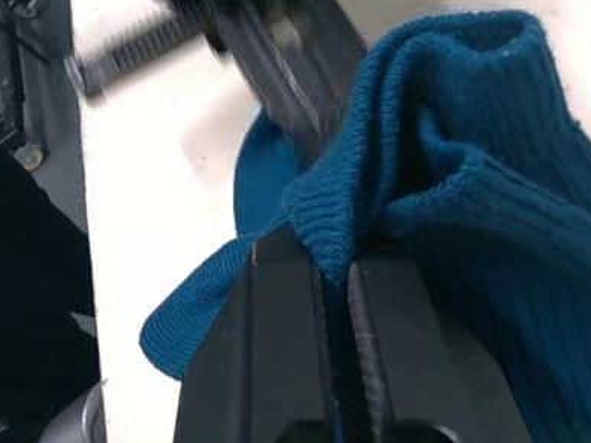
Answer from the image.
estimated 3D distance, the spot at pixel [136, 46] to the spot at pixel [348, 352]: 12.8 cm
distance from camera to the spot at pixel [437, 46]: 8.5 cm
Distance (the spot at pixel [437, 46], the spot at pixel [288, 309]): 4.4 cm
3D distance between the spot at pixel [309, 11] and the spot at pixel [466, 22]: 6.4 cm
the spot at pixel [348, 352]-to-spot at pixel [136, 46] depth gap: 9.4 cm
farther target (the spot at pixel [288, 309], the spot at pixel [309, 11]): The spot at pixel [309, 11]
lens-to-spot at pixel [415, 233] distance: 8.2 cm
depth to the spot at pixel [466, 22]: 9.2 cm
